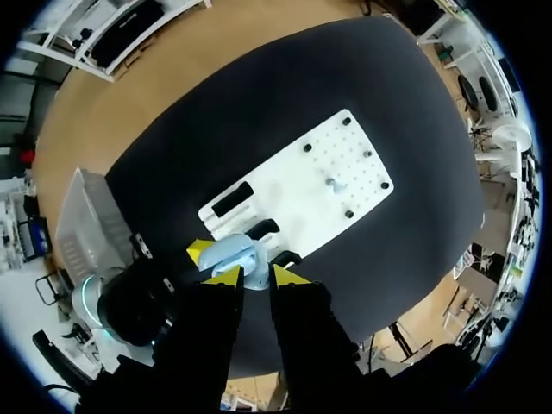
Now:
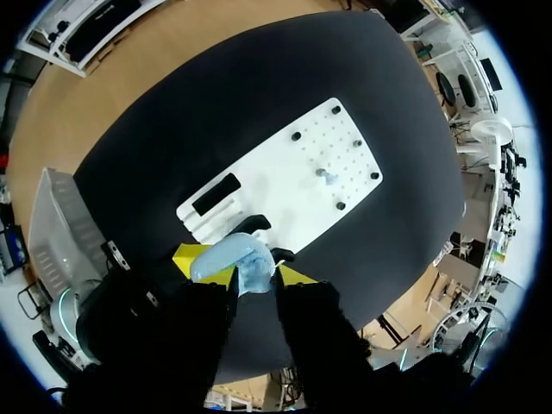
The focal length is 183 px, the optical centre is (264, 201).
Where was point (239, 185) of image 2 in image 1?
[252, 193]
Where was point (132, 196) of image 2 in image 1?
[159, 197]
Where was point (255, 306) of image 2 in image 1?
[264, 304]
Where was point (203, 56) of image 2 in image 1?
[222, 72]
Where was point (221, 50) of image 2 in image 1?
[238, 66]
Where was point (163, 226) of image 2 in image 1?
[184, 224]
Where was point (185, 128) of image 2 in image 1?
[207, 139]
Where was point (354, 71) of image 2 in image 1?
[365, 81]
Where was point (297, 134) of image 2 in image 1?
[309, 146]
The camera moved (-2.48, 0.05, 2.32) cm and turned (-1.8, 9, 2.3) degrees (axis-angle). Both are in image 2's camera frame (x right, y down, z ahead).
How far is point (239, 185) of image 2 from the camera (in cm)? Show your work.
Match in image 1: (252, 193)
Lens distortion: small
Without the rotation = (252, 193) rotated by (1.8, -9, -2.3) degrees = (222, 188)
Shift in x = 222 - 239 = -17 px
Pixels from centre = 222 - 264 = -42 px
Depth = (focal length * move right - pixels from centre * move ahead) / shift = (183 * (-2.48) - (-42) * 2.32) / (-17) = (-453.84 - (-97.44)) / (-17) = -356.4 / (-17) = 21.0 cm
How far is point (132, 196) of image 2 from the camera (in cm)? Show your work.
Match in image 1: (159, 197)
Lens distortion: too large to triangulate
Estimated depth ≈ 23.4 cm
